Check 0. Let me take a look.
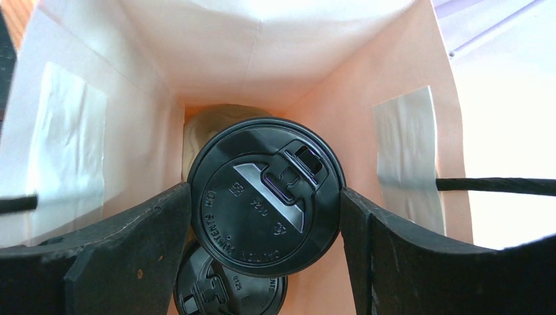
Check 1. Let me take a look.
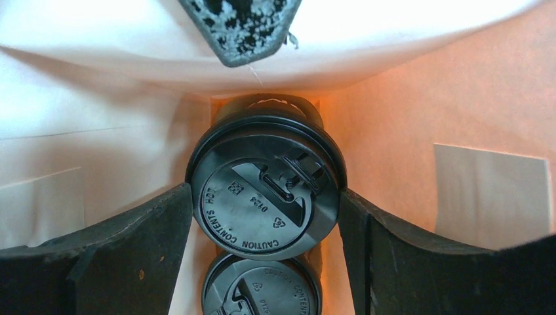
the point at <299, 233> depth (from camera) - 5.6 in
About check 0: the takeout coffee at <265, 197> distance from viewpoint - 5.6 in
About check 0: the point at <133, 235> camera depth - 3.5 in
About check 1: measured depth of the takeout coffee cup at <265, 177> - 5.6 in
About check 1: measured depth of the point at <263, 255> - 5.8 in
